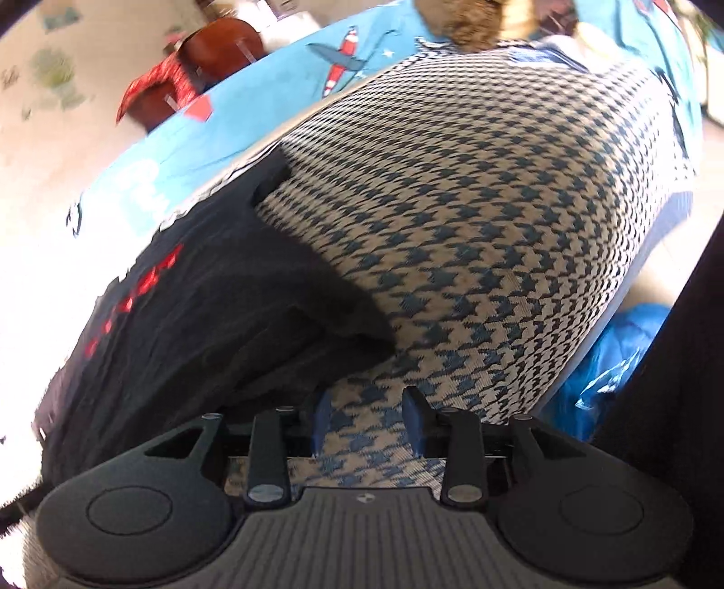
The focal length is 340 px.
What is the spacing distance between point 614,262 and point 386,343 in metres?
0.27

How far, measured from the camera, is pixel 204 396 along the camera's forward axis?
0.685 ft

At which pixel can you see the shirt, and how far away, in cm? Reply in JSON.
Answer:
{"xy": [190, 326], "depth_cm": 27.4}

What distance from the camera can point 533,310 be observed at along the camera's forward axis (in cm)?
22.3

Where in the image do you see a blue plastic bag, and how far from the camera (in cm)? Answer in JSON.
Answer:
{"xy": [620, 357], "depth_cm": 36.6}

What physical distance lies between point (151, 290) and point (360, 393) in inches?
13.61

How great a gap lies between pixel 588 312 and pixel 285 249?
290 millimetres

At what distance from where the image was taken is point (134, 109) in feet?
3.58

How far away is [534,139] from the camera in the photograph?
0.24 meters

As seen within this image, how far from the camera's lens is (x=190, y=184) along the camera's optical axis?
21.48 inches

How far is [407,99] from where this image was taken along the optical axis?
0.41 m

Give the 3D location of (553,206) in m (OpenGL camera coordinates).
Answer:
(0.144, 0.082, -0.219)

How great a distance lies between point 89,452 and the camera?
0.770 feet

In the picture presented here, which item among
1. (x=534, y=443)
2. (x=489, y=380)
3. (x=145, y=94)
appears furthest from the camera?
(x=145, y=94)

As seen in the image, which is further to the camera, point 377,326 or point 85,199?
point 85,199

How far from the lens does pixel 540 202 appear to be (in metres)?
0.22

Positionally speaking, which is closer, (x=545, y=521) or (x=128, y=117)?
(x=545, y=521)

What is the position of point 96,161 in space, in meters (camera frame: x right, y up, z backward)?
(-1.216, 0.693, -1.043)

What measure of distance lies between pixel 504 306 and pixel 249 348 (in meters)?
0.17
